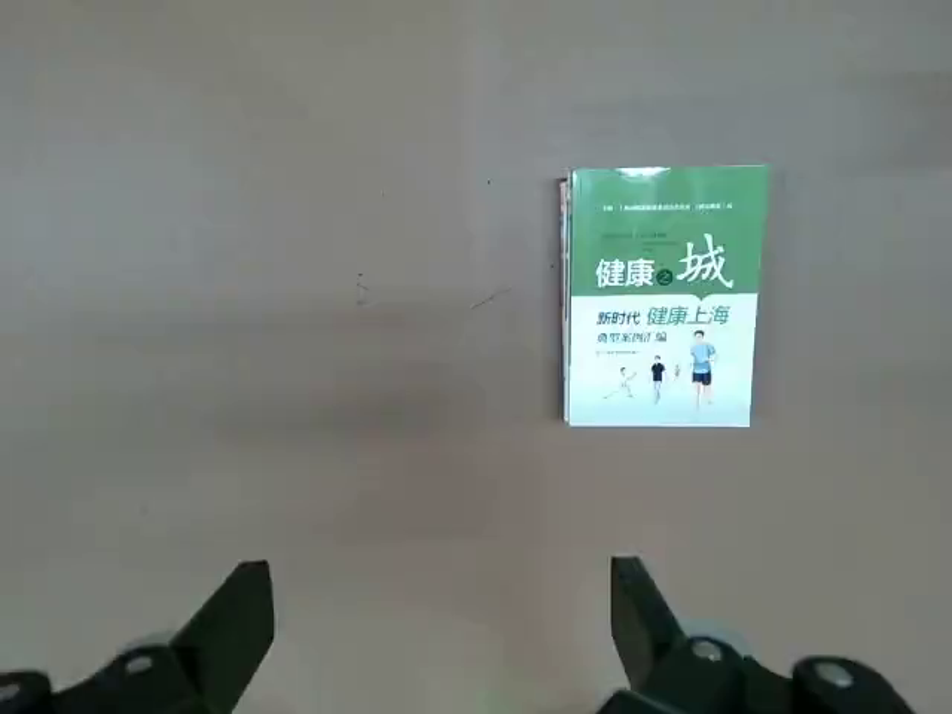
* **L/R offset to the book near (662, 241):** 17.4 centimetres to the right
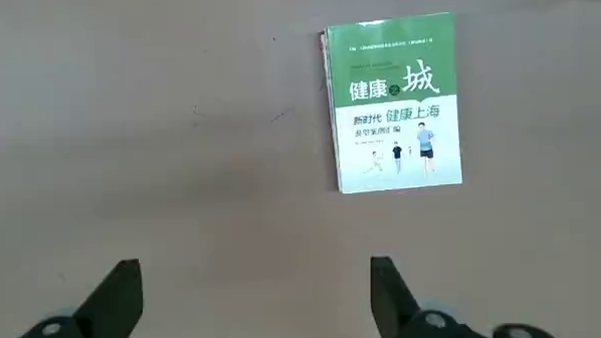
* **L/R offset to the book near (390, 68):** 15.8 centimetres to the right
